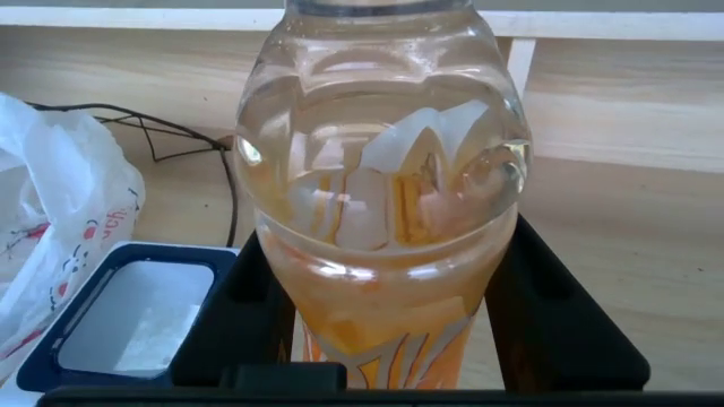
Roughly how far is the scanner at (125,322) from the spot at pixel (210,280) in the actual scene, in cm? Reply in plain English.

roughly 4.7 centimetres

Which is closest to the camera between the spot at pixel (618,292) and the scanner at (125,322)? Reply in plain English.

The scanner at (125,322) is closest.

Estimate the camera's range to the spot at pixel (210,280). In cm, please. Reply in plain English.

The depth is 21.4 centimetres.

